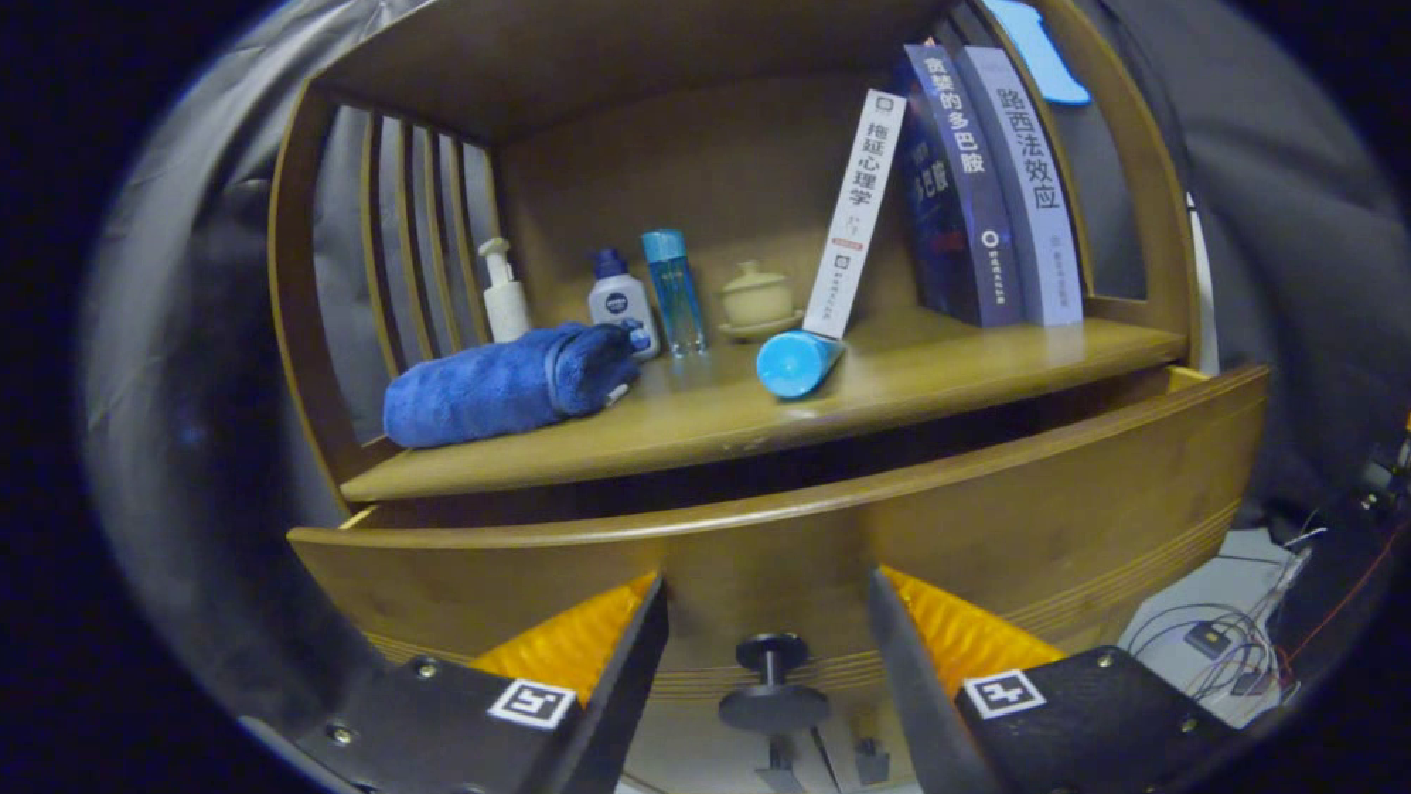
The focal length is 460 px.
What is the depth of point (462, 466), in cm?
21.4
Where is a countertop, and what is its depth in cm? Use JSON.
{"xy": [955, 378], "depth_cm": 20.0}
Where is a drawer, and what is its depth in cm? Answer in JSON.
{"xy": [985, 513], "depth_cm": 13.9}
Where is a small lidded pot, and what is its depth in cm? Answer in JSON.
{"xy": [757, 296], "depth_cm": 40.6}
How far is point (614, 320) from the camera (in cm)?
44.5
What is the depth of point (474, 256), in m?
0.405
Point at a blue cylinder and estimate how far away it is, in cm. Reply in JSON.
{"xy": [797, 361], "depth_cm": 20.9}
